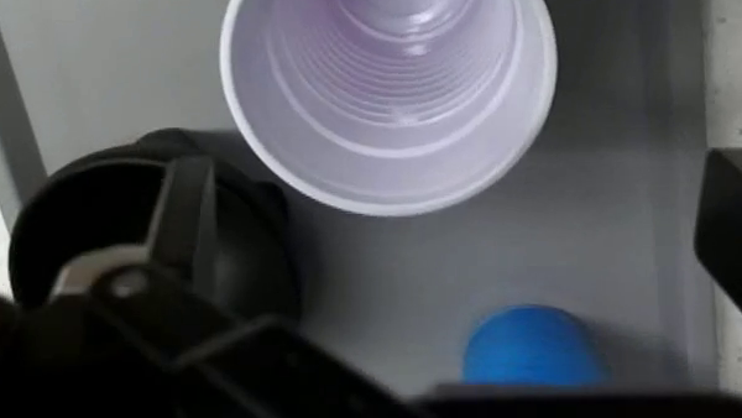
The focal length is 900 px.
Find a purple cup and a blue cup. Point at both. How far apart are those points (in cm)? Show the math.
Purple cup: at (386, 37), depth ≈ 37.1 cm
Blue cup: at (529, 346), depth ≈ 37.7 cm
Gap in the image plane ≈ 14.2 cm
Depth gap = 37.7 - 37.1 = 0.6 cm
Distance = √(gap in the image plane² + depth gap²) = √(14.2² + 0.6²) = 14.2 cm
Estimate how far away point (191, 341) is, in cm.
9.7
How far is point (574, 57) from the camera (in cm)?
36.2
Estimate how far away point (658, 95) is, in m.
0.359
